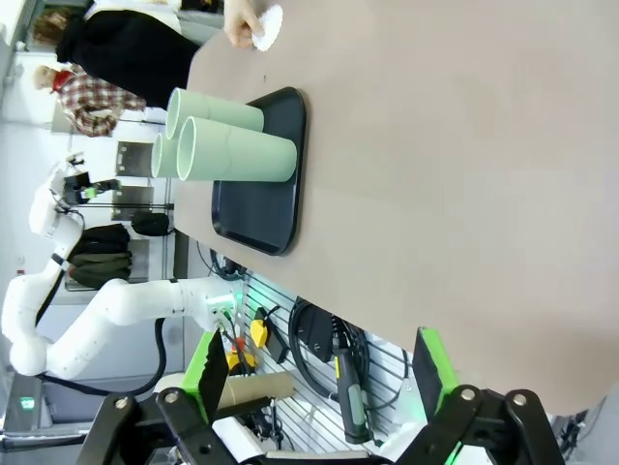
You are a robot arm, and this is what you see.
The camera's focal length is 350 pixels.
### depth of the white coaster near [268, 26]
Approximately 23.4 inches.

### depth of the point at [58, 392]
Approximately 140.1 inches.

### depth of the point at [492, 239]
Approximately 10.7 inches.

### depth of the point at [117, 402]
Approximately 3.5 inches.

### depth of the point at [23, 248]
Approximately 124.3 inches.

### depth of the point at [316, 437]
Approximately 28.2 inches.

